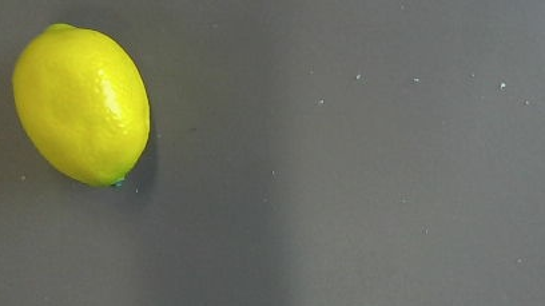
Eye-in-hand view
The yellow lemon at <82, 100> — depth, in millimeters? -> 315 mm
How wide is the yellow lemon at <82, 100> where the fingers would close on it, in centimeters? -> 8.1 cm
